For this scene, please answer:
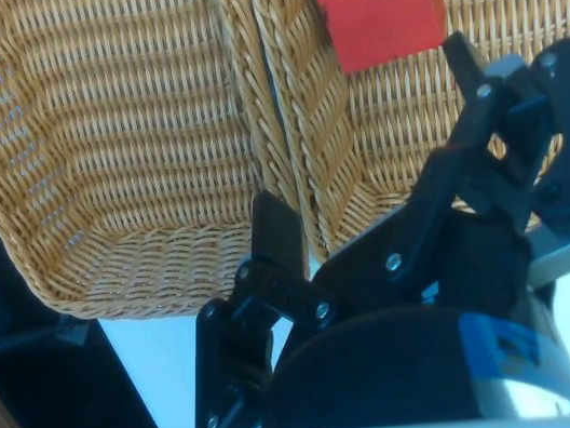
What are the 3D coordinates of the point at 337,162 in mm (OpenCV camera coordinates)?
(31, -31, 390)

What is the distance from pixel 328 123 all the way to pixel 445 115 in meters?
0.070

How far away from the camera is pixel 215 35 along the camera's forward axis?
0.389 m

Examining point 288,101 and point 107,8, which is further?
point 107,8

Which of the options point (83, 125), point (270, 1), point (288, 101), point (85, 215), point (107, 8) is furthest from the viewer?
point (85, 215)

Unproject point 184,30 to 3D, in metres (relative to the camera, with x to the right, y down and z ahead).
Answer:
(-0.060, -0.108, 0.390)

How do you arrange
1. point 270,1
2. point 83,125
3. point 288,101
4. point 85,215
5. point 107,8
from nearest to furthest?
point 270,1
point 288,101
point 107,8
point 83,125
point 85,215

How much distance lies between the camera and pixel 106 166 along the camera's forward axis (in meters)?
0.455

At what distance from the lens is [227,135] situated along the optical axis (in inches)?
16.70

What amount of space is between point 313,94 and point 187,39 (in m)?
0.093

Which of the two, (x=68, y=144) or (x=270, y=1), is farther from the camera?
(x=68, y=144)

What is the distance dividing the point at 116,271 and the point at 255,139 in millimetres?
173

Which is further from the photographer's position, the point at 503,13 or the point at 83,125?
the point at 83,125

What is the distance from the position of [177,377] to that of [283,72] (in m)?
0.340

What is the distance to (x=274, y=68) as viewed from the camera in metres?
0.329

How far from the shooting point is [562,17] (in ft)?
1.136

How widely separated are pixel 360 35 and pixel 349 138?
8.8 cm

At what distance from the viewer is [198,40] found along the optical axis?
0.392 m

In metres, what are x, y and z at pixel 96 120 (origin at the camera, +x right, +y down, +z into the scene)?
(-0.124, -0.062, 0.435)

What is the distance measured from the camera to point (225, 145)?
42.9 centimetres

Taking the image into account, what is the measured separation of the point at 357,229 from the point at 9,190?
0.229 meters

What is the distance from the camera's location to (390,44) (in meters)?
0.322

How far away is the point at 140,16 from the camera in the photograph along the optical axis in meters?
0.390
